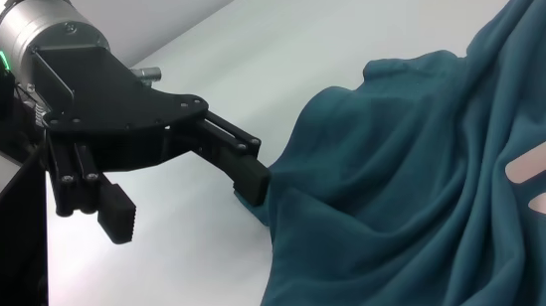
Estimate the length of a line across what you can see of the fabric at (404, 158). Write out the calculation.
Actual span: about 15.1 cm
Edges: (279, 158), (514, 158)
Apparent span = 514 - 279 = 235 px
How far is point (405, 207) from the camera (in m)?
0.33
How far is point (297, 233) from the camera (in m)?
0.35
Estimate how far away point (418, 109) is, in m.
0.39
